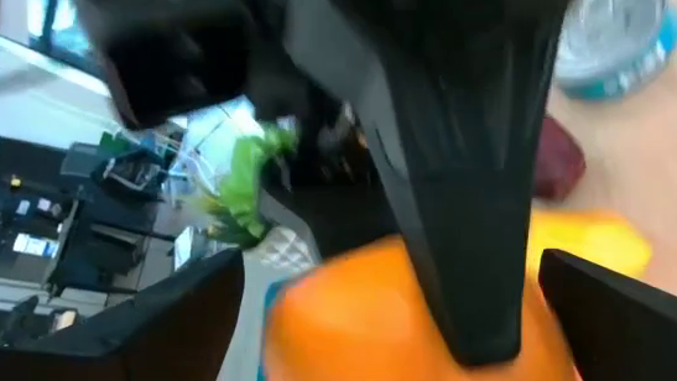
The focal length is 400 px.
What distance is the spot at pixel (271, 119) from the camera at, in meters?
The depth is 0.155 m.
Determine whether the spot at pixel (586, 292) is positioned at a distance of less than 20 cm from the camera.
Yes
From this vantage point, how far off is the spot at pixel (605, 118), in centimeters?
The camera is 30.8 cm from the spot at pixel (605, 118).
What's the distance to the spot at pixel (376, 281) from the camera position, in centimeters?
7.7 cm, roughly.
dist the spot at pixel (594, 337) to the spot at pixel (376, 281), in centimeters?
roughly 4.9 cm
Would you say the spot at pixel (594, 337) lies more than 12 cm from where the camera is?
No
